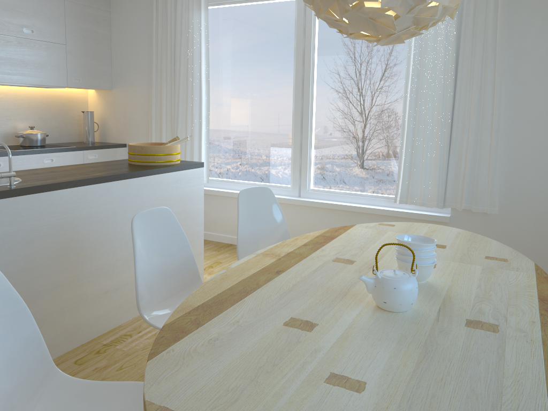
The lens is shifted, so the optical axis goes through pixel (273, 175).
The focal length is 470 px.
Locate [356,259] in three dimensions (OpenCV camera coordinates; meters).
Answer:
(0.35, 0.36, 2.01)

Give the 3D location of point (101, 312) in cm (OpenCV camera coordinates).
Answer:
(-103, 81, 282)

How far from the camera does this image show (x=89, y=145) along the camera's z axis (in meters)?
4.94

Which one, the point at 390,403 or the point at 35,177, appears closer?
the point at 390,403

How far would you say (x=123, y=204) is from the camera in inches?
115

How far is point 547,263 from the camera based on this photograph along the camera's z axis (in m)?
3.54

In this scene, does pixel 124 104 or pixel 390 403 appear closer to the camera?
pixel 390 403

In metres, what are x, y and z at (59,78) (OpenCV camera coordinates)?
(-2.14, -0.97, 4.73)

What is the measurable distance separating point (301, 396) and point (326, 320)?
395 mm

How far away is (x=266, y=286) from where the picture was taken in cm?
169

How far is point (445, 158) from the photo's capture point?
368 cm

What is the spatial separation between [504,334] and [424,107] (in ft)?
8.65

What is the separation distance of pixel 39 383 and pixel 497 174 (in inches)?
129

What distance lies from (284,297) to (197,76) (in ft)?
11.6

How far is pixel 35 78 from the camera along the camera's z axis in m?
4.50

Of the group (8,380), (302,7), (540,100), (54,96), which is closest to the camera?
(8,380)

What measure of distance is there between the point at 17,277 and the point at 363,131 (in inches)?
114

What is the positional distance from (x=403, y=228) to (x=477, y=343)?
51.9 inches

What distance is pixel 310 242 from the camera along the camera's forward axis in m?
2.26

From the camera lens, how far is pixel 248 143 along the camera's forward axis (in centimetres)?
472

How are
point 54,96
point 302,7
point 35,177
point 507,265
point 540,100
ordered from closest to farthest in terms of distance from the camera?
point 507,265, point 35,177, point 540,100, point 302,7, point 54,96

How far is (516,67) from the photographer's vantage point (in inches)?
138

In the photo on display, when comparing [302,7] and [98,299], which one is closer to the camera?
[98,299]
